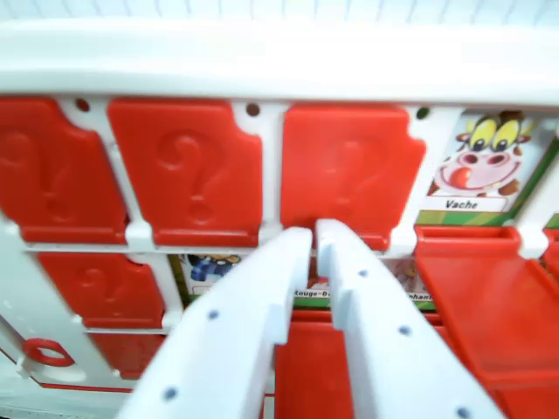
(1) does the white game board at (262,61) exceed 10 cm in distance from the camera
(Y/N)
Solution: N
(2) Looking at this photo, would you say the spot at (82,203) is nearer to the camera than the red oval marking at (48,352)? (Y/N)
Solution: Y
